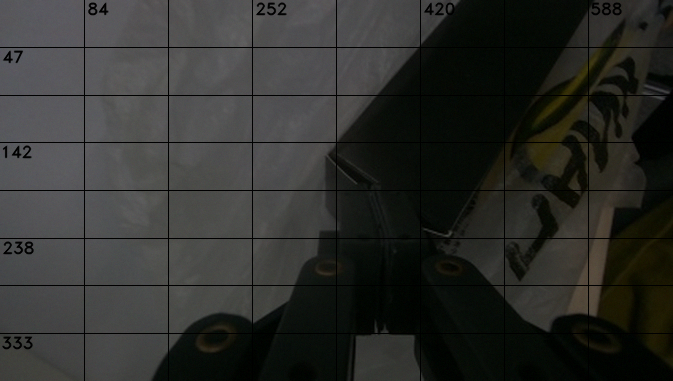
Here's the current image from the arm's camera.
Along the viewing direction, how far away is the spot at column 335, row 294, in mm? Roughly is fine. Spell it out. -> Sixty-four millimetres
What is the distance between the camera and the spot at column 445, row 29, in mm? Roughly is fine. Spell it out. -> One hundred thirty-five millimetres
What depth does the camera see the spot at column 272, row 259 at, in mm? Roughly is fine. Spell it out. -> One hundred sixty millimetres
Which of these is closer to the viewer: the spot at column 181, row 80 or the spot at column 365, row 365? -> The spot at column 365, row 365
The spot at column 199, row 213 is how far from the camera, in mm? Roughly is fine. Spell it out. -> One hundred sixty-eight millimetres
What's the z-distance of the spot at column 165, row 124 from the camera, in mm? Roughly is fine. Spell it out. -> One hundred ninety-one millimetres
